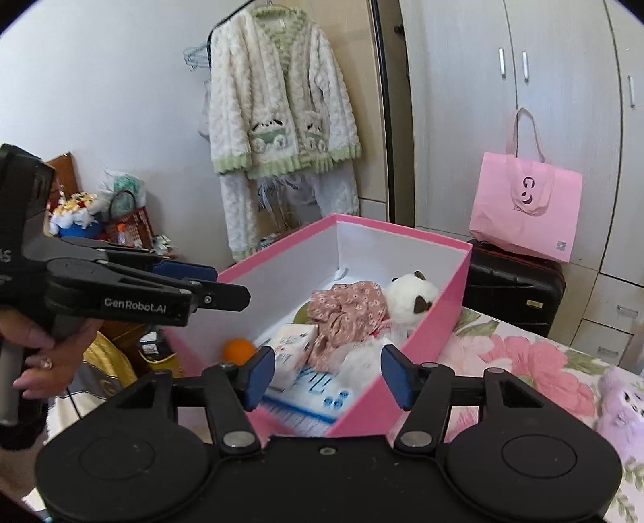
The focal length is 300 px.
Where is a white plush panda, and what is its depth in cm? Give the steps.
Pixel: (411, 298)
Endpoints: (390, 321), (421, 278)
Span in pixels = sqrt((421 - 390)^2 + (321 - 278)^2) = 53 px
Real span: about 6.0 cm
Distance = focal length * real span / span in pixels = 300 * 6.0 / 53 = 34.0 cm
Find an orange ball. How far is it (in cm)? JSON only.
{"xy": [238, 350], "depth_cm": 31.5}
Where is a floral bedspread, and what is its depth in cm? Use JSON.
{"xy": [535, 362], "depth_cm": 29.0}
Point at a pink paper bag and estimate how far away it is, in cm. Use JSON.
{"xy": [527, 208], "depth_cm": 66.2}
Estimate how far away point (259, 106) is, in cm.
82.3
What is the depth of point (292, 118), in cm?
90.8
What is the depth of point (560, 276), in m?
0.659
